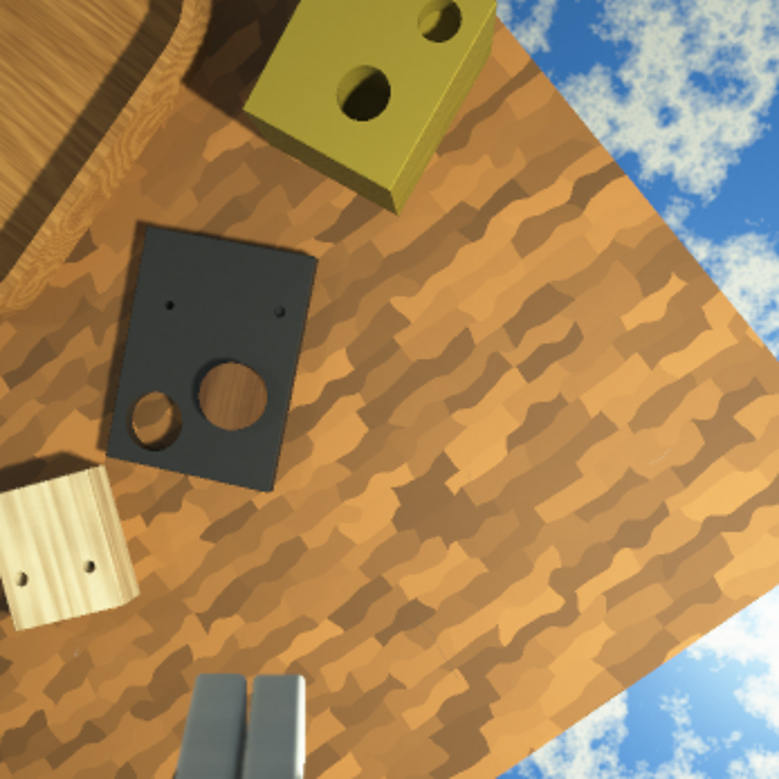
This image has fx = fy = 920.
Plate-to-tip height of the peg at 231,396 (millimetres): 6 mm
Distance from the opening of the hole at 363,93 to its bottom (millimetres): 28 mm
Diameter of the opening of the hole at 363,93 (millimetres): 21 mm
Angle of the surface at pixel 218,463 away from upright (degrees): 90 degrees
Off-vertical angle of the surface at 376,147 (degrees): 90 degrees
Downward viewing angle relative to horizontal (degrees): 86 degrees
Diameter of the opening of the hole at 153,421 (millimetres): 27 mm
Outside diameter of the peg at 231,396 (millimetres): 30 mm
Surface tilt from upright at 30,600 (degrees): 90 degrees
